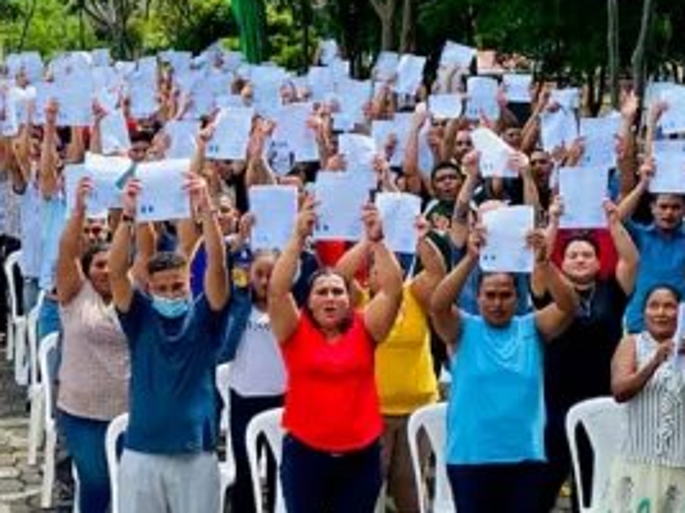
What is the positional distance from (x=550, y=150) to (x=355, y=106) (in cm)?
182

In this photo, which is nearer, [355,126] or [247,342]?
[247,342]

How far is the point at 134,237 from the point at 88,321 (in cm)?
94

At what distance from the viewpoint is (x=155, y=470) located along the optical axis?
6566 millimetres

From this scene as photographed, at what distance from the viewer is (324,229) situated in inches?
277

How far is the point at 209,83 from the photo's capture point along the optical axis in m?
13.2

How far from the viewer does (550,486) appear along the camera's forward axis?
8150 millimetres

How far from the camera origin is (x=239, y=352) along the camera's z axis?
7686 millimetres

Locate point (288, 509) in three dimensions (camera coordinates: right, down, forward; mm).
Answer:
(-216, 1011, 6837)

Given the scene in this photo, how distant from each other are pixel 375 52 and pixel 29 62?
1162cm

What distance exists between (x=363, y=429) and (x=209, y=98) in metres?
6.42

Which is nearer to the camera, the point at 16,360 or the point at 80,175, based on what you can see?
the point at 80,175

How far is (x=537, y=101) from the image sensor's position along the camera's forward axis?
15245 mm

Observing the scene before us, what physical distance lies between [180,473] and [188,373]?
1.30 feet

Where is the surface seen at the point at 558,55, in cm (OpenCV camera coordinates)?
(272, -258, 2251)

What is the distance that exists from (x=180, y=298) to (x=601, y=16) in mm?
15245

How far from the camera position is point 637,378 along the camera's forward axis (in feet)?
23.3

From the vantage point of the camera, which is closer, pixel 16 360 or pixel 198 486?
pixel 198 486

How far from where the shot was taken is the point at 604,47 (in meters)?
21.2

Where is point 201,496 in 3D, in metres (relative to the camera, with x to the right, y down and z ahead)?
(-0.55, 0.93, 6.61)

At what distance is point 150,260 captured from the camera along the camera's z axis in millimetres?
6520
